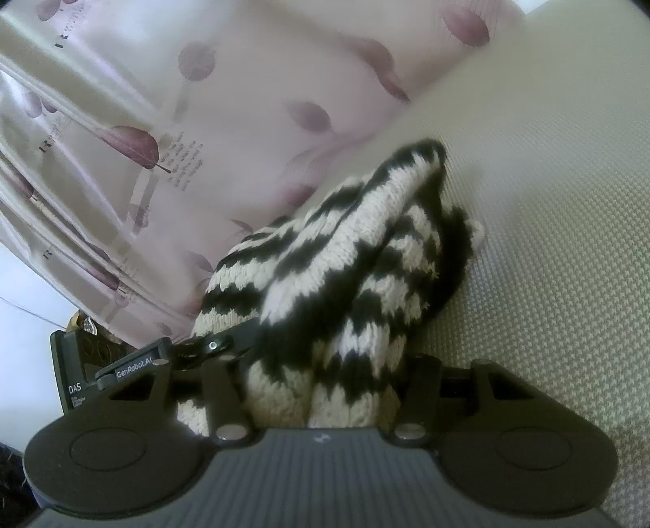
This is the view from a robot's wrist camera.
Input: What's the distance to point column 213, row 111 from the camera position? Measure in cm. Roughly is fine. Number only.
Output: 45
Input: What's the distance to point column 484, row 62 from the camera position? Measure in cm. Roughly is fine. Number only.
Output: 27
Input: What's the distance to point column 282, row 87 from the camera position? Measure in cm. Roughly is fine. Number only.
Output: 42
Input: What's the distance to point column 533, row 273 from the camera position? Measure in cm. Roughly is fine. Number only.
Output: 10
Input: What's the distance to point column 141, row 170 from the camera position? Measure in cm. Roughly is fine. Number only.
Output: 57
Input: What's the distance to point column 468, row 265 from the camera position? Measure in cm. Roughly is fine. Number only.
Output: 12
